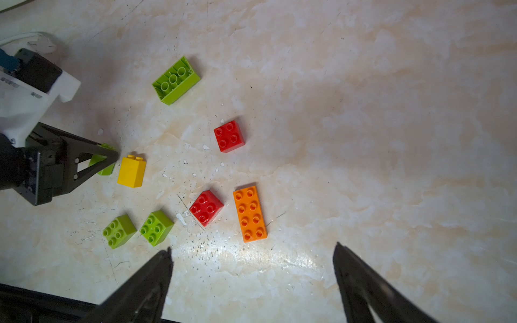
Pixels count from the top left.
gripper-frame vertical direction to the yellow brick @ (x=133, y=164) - Down.
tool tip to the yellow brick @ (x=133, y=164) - 25.8 centimeters.
